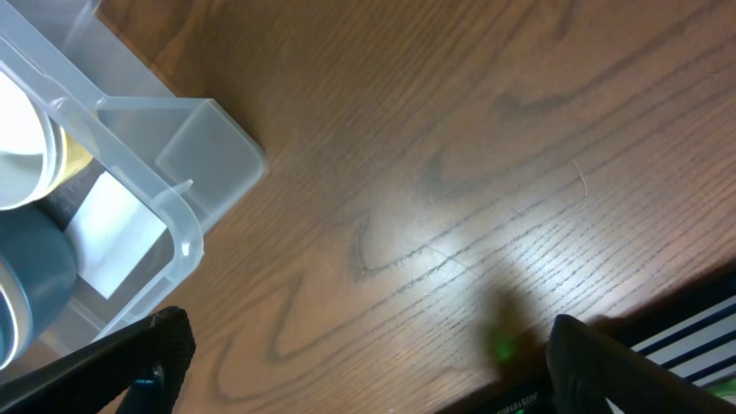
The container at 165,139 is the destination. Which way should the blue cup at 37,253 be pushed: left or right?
right

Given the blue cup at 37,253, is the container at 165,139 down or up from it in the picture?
up

